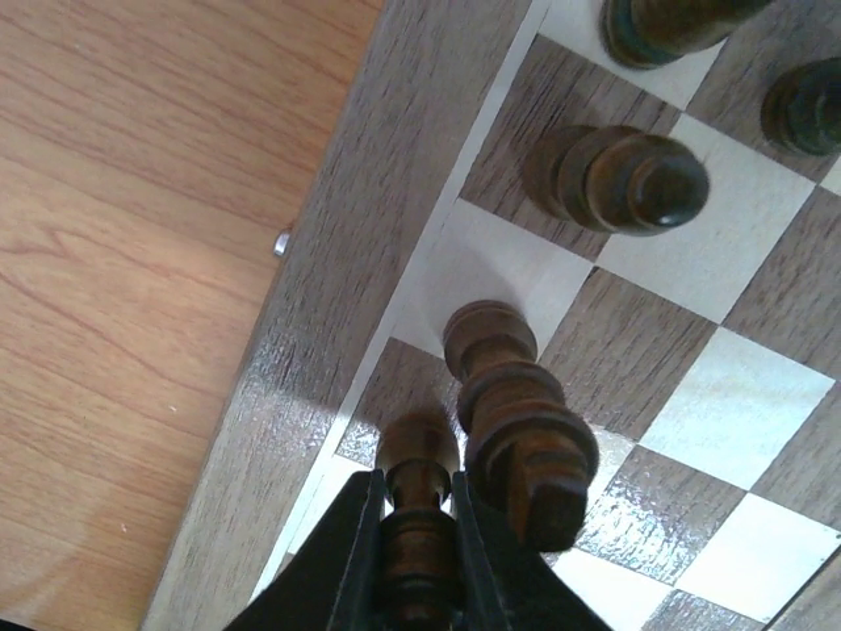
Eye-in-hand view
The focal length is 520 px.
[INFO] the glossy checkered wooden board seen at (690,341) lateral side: right
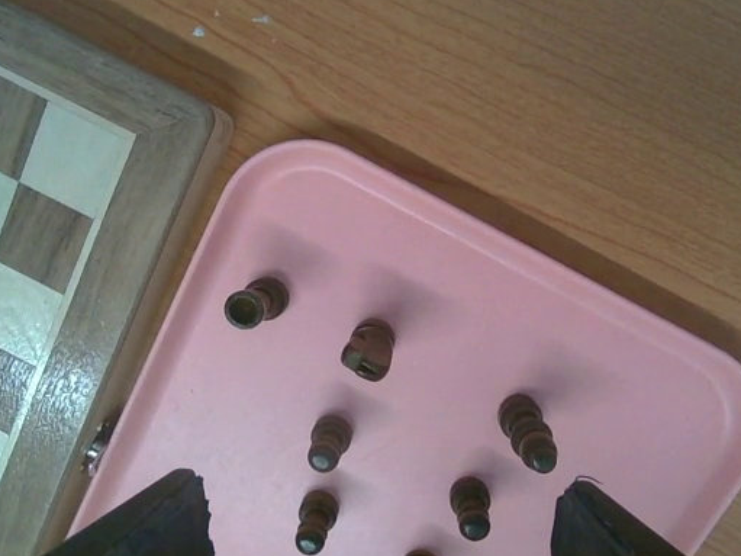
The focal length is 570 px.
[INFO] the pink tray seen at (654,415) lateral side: right
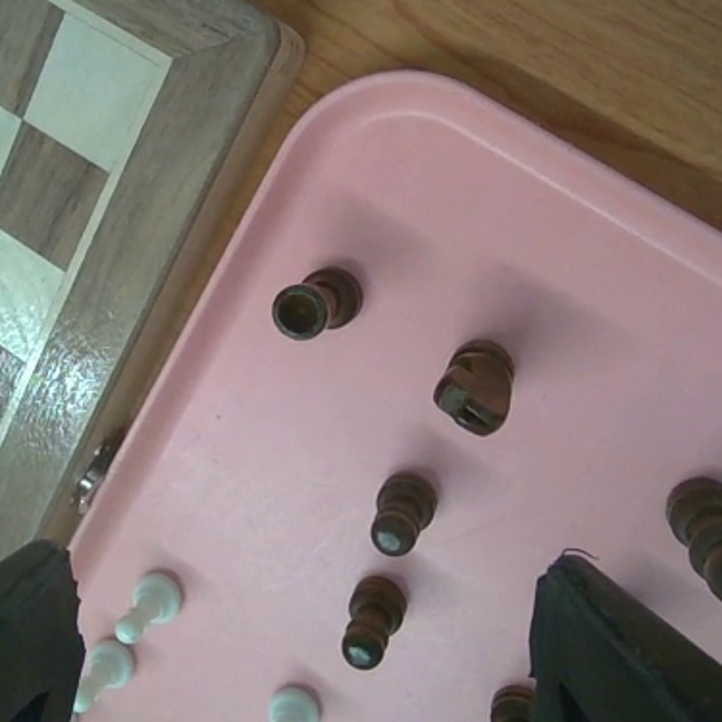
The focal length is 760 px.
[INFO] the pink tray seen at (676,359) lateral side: right
